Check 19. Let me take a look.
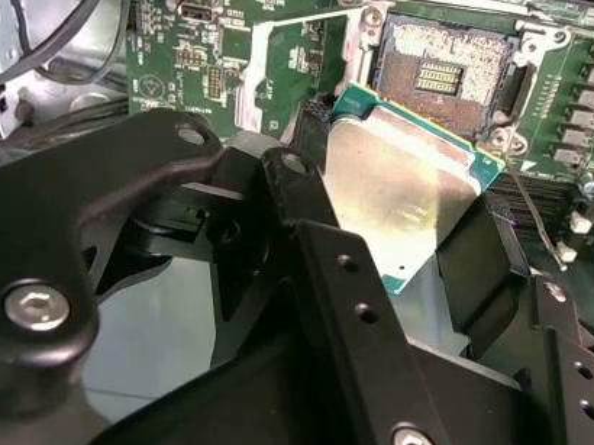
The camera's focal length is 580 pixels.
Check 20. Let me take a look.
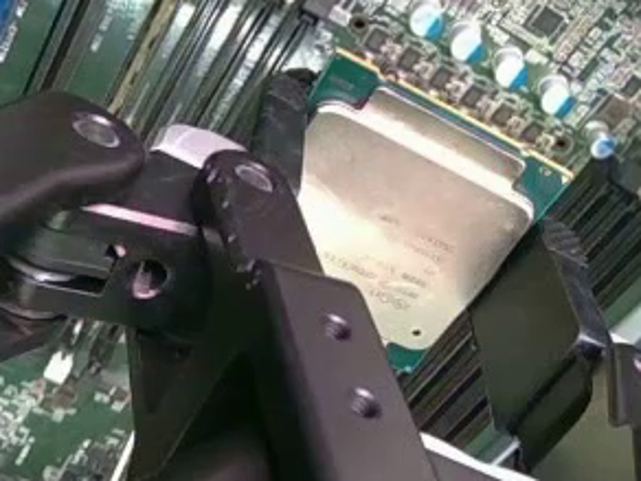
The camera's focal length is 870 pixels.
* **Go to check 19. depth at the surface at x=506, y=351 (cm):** 11
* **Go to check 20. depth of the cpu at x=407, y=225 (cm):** 15
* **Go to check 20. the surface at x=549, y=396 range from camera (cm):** 13
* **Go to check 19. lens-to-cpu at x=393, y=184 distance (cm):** 15
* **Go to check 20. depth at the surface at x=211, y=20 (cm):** 22
